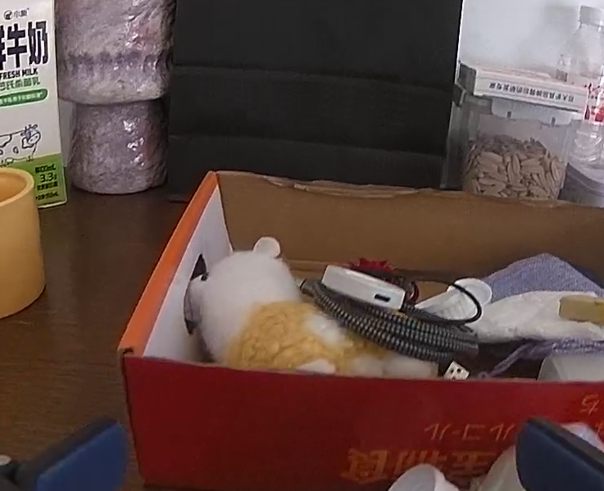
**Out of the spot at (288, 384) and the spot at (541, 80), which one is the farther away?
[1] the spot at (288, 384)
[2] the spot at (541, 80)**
[2]

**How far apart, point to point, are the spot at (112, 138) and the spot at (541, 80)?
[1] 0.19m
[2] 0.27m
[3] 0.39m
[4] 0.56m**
[3]

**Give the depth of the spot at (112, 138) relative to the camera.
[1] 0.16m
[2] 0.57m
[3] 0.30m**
[2]

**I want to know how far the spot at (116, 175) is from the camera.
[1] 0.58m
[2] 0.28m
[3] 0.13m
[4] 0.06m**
[1]

